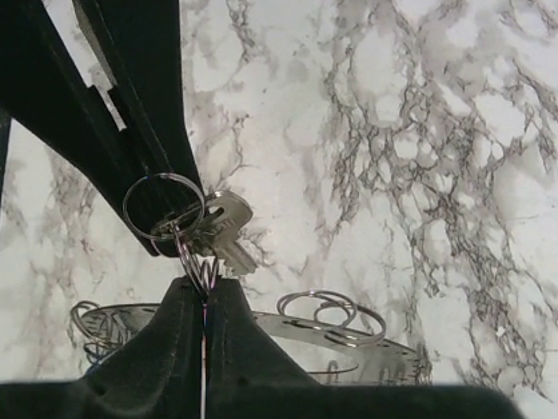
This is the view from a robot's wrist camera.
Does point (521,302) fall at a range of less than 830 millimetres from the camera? Yes
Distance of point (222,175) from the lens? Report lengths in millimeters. 457
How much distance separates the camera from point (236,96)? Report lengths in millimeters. 493
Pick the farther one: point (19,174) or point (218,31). point (218,31)
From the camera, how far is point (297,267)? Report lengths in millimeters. 424
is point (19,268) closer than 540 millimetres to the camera Yes
